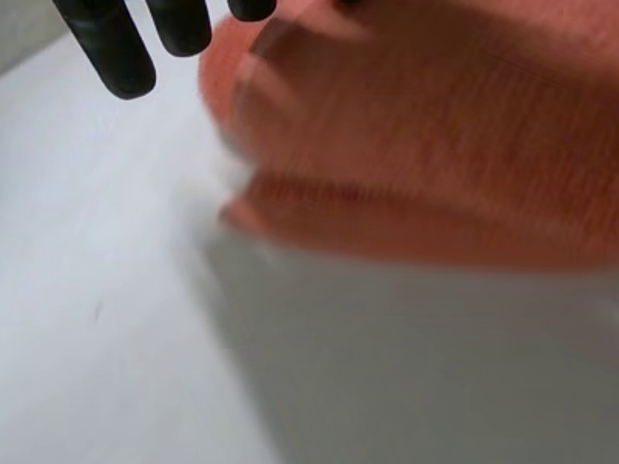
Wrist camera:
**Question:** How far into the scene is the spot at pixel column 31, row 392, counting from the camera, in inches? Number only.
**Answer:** 7.7

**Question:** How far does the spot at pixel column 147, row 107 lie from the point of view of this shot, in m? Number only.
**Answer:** 0.333

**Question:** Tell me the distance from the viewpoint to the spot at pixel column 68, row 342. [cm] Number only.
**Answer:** 20.5

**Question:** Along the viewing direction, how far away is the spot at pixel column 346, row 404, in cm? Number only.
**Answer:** 14.2

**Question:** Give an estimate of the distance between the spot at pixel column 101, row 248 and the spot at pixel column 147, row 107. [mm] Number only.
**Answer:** 118

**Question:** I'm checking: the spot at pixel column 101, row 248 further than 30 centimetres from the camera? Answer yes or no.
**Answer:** no

